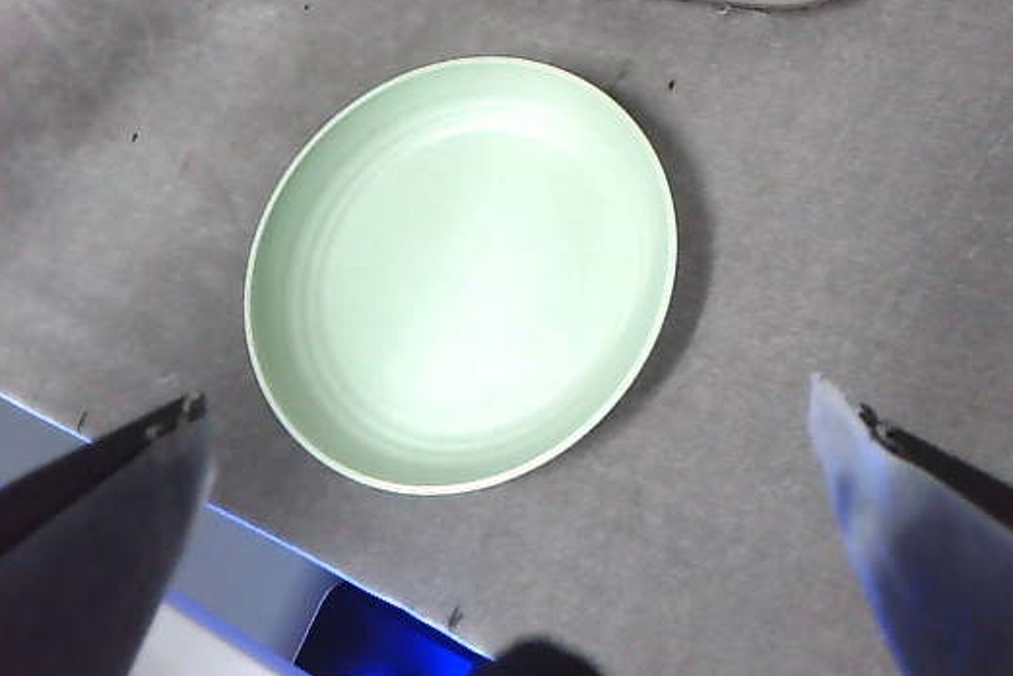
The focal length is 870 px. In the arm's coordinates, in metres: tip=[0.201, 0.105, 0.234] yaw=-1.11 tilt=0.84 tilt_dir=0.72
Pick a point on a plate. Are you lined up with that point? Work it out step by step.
Plate: pixel (458, 269)
Going straight down, the gripper lands at: (678, 561)
Offset right in the picture ≈ -0.087 m
Offset up in the picture ≈ 0.124 m
Picture right, in the arm's axes = (cos(yaw), sin(yaw)) = (cos(-1.11), sin(-1.11)) = (0.445, -0.896)
Picture up, in the arm's axes = (-sin(yaw), cos(yaw)) = (0.896, 0.445)
Move = offset right * picture right + offset up * picture up = -0.087 * (0.445, -0.896) + 0.124 * (0.896, 0.445) = (0.072, 0.133) m
New position = tip + move = (0.201, 0.105) + (0.072, 0.133) = (0.273, 0.238) m
Length of the move = sqrt(0.072^2 + 0.133^2) = 0.151 m
Lined up (within 0.02 m)? 0.151 >= 0.02, so no
